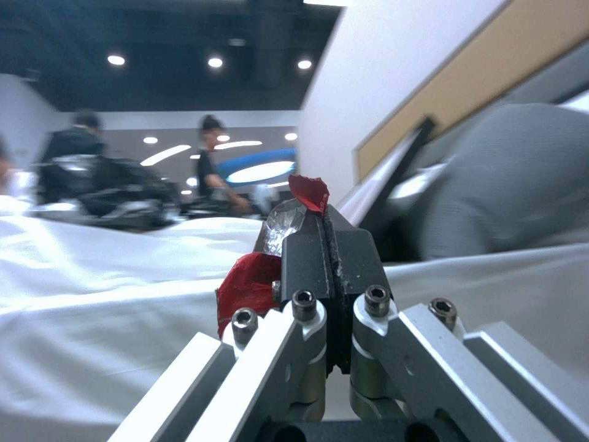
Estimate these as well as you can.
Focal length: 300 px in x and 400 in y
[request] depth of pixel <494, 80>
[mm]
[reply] around 1162 millimeters
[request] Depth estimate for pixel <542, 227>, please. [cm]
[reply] around 52.7 centimeters
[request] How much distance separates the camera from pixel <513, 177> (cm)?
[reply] around 55.7 centimeters
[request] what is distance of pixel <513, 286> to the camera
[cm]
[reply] around 36.3 centimeters
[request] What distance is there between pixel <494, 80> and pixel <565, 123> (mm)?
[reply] around 726 millimeters
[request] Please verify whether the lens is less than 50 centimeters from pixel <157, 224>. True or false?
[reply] false
